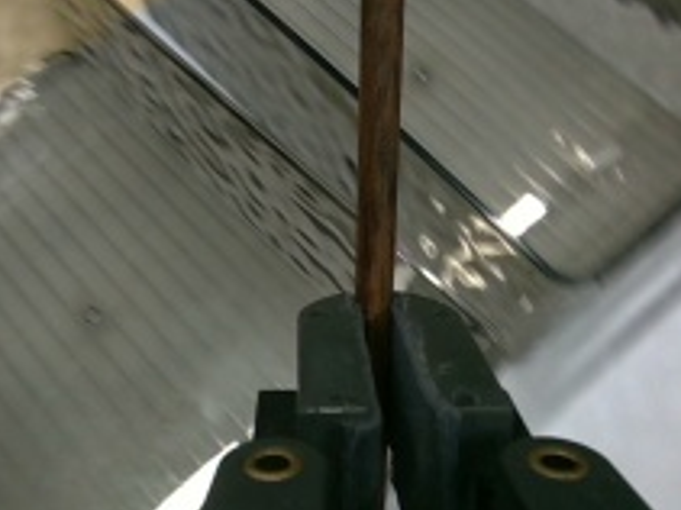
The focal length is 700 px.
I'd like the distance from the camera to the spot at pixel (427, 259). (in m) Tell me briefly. Roughly 0.265 m from the viewpoint.
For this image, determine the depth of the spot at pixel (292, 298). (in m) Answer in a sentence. The depth is 0.280 m.
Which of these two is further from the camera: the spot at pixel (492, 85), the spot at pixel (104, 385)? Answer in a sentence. The spot at pixel (492, 85) is the farther one.
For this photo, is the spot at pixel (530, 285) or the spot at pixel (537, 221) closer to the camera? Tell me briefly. The spot at pixel (530, 285), I think.
